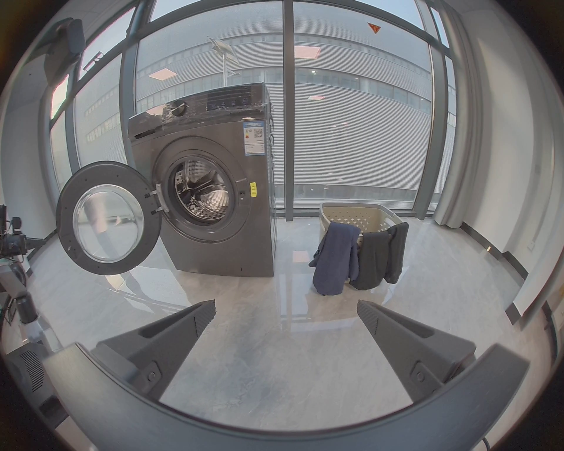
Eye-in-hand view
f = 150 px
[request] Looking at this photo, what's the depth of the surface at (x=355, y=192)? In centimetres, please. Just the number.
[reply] 137.3
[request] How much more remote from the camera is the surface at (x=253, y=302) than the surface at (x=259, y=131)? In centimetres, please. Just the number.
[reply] 22.5
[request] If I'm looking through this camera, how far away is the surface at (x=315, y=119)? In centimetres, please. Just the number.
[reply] 105.5
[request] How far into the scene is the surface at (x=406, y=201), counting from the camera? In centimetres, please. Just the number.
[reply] 141.7
